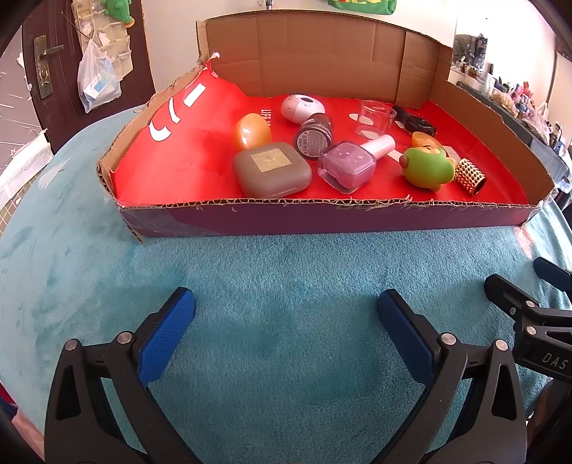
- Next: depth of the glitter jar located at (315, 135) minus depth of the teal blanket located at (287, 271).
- 3.9 centimeters
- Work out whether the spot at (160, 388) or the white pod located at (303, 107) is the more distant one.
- the white pod located at (303, 107)
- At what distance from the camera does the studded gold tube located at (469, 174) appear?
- 15.2 centimeters
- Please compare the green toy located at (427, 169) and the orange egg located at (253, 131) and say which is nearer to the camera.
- the green toy
